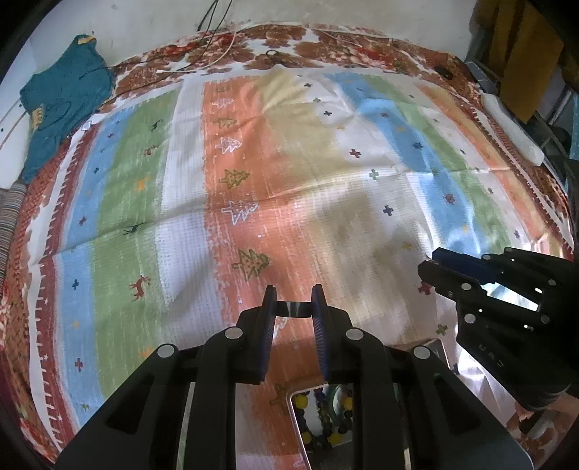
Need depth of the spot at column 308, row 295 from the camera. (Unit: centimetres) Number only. 23.0
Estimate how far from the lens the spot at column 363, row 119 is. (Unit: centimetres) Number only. 37.6
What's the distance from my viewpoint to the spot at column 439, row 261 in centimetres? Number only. 14.9
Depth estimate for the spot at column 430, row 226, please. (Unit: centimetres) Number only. 27.9
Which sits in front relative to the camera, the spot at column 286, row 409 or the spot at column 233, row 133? spot at column 286, row 409
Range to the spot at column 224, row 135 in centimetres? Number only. 32.7
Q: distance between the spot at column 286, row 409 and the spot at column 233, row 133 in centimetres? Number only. 39.0
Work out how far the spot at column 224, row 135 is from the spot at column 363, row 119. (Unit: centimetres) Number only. 26.3
